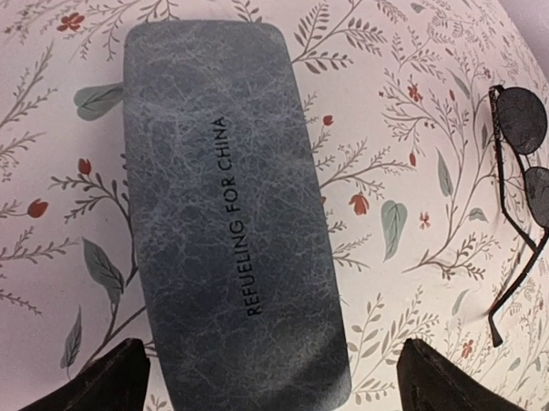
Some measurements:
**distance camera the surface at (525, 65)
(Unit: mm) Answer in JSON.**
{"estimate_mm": 297}

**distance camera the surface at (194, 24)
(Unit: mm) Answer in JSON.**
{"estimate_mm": 104}

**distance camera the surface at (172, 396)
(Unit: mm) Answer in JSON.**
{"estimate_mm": 83}

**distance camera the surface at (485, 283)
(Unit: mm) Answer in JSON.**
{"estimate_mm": 188}

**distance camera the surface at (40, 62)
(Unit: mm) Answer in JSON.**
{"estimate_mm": 110}

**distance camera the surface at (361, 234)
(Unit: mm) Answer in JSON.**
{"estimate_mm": 154}

